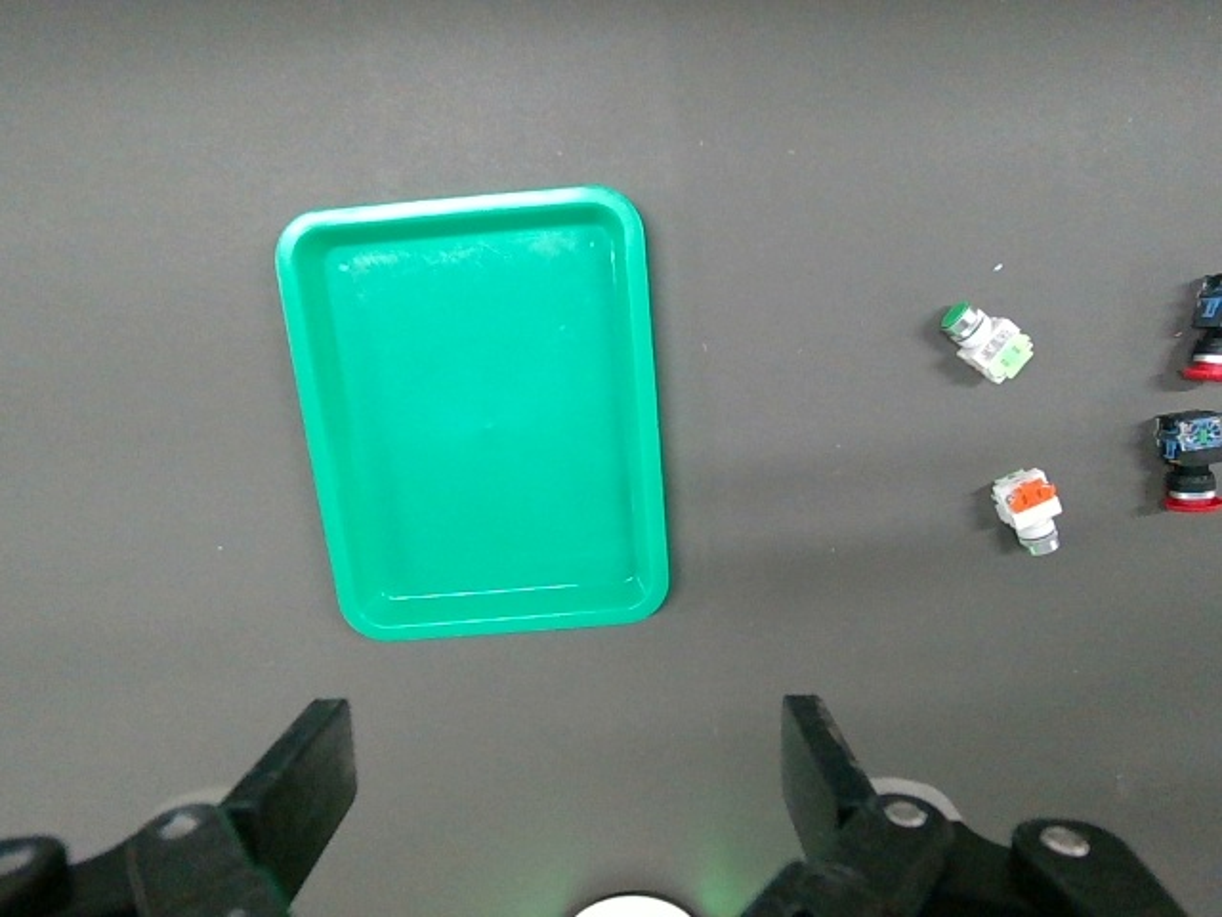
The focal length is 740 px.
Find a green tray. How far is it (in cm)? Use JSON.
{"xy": [478, 411], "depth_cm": 57.7}
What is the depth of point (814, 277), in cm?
55.3
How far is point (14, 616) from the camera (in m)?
0.621
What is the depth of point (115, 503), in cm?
59.7
